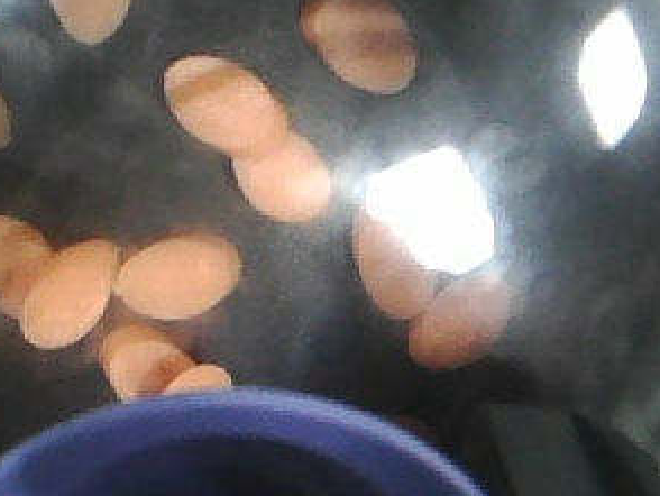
Input: depth of the surface at (140,70)
Report lengths in inches. A rough figure will do.
Output: 9
Input: How much is the distance from the surface at (70,207) to the surface at (23,423) (inches)? A rough figure will do.
Output: 2
Input: what's the real distance the surface at (7,12) to the surface at (596,259)
Report lengths in inches. A rough figure will do.
Output: 5
